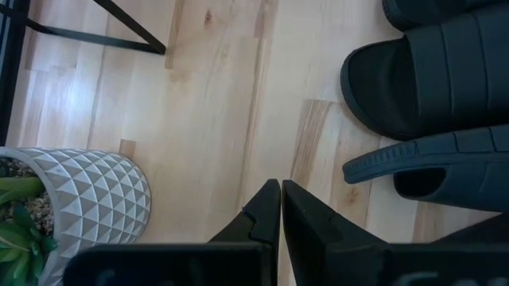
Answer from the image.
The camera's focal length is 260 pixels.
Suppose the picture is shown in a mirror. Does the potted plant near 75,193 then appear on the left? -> No
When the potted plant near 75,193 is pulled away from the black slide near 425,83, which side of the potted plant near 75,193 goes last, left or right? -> Right
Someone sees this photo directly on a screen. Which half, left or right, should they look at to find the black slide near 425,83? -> Right
